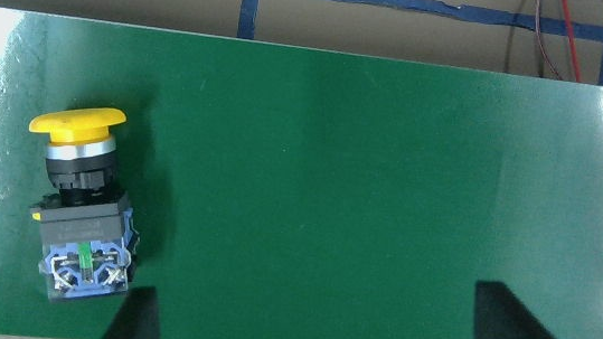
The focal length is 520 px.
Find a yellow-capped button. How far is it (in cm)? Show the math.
Pixel: (76, 126)
Edge pixels: (77, 110), (78, 144)
Apparent span = √((78 - 77)² + (144 - 110)²) = 34 px
Actual span ≈ 1.5 cm
Distance = focal length · actual span / apparent span = 520 · 1.5 / 34 = 22.9 cm
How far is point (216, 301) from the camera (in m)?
0.252
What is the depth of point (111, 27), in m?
0.243
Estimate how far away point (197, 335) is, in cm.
25.0
